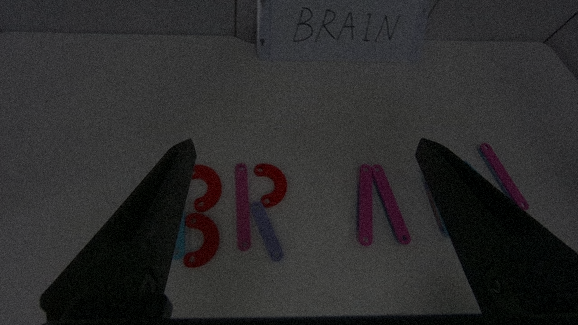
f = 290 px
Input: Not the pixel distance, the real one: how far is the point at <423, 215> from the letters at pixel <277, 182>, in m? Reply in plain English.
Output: Roughly 0.233 metres.
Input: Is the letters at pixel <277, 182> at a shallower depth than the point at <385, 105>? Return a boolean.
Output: true
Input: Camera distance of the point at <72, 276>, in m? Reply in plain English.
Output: Estimated at 0.065 metres.
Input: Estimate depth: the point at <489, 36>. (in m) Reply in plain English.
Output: The point at <489, 36> sits about 0.704 metres away.
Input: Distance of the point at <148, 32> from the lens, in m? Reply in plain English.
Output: Close to 0.537 metres.
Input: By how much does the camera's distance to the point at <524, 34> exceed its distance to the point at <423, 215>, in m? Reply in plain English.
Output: Roughly 0.269 metres farther from the camera.
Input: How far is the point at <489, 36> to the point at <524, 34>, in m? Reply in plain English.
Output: Somewhere around 0.104 metres.
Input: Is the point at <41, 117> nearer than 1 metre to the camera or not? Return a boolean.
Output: true
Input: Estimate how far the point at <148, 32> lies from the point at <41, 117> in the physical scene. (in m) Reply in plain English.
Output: Looks like 0.232 metres.
